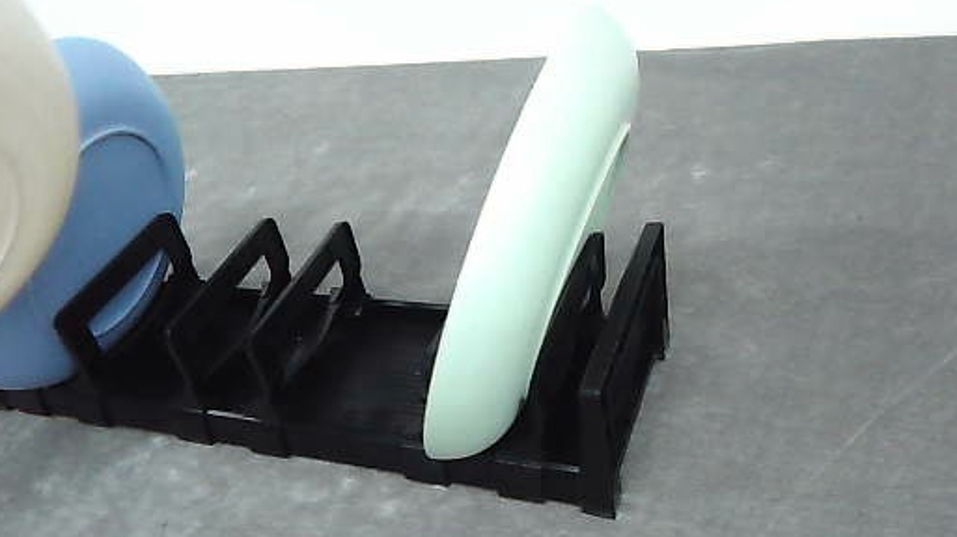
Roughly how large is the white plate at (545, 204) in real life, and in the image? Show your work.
Actual size ≈ 17.3 cm
Edge pixels: (448, 457), (617, 27)
Size in the image = sqrt((617 - 448)^2 + (457 - 27)^2) = 462 px
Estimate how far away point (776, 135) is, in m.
0.564
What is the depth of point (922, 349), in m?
0.405
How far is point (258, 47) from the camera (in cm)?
81.7
